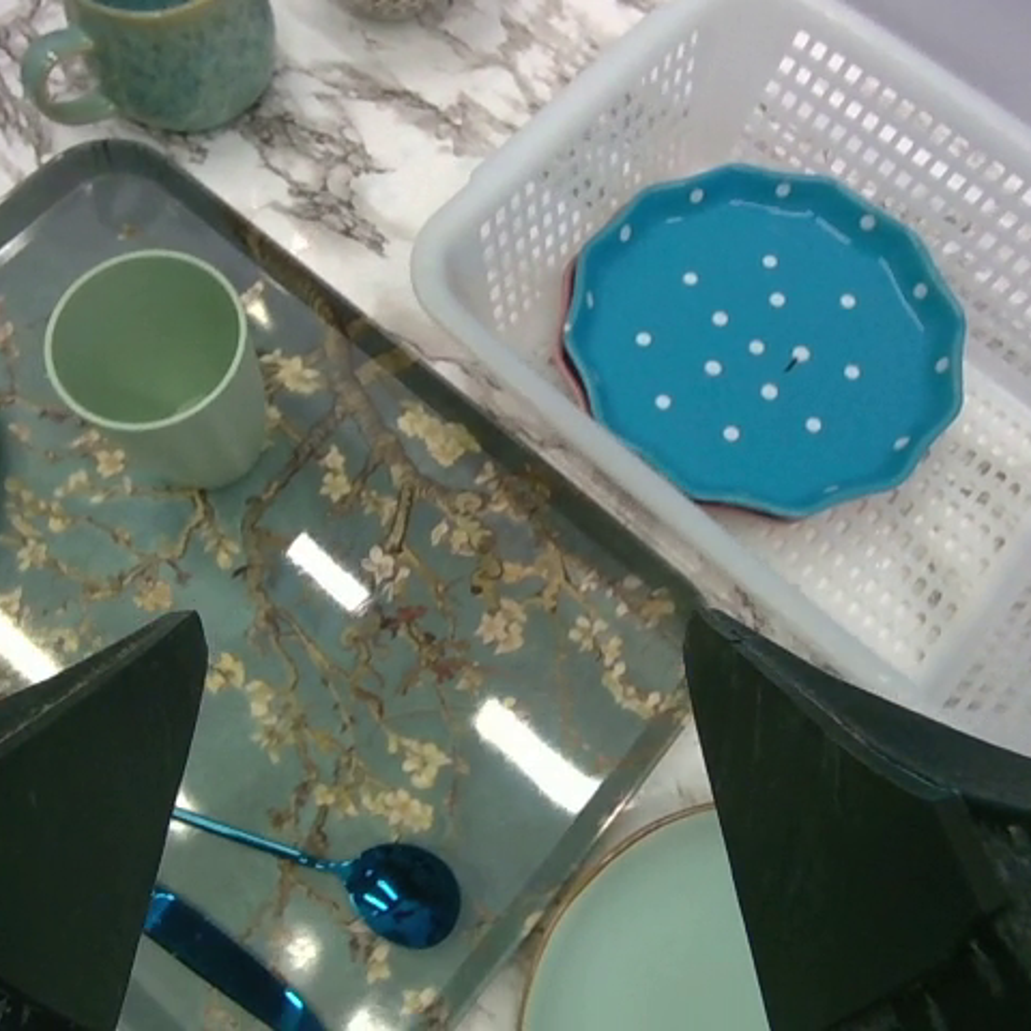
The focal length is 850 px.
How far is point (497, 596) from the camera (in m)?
0.41
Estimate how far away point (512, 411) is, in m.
0.45
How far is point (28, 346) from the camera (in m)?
0.44
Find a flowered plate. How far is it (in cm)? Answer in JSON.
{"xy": [763, 331], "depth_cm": 43.2}
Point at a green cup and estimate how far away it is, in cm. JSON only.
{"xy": [181, 65], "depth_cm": 43.2}
